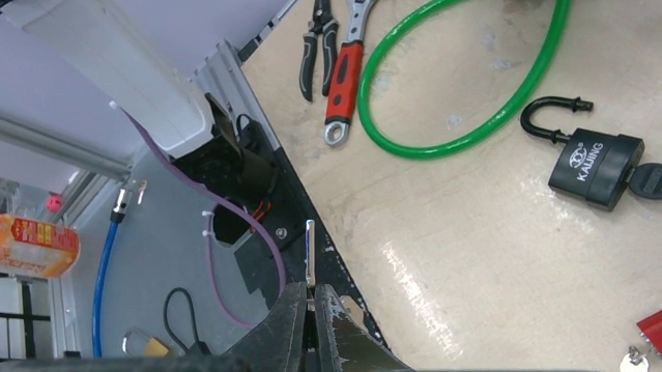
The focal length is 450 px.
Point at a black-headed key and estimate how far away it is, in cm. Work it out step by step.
Location: (655, 180)
Opposite edges: (648, 199), (657, 163)
Span in the image = sqrt((657 - 648)**2 + (199 - 163)**2) = 37 px
True span ~ 2.7 cm
Distance from the camera = focal length * true span / span in the image = 450 * 2.7 / 37 = 32.8 cm
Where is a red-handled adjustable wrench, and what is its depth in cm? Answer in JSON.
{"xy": [347, 61], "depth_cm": 54.0}
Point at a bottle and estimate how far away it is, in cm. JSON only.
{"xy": [10, 245], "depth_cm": 74.0}
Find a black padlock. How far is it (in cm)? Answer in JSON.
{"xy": [597, 167], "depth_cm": 33.7}
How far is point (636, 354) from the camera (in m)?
0.317
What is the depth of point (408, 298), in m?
0.433
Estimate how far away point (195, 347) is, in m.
0.571
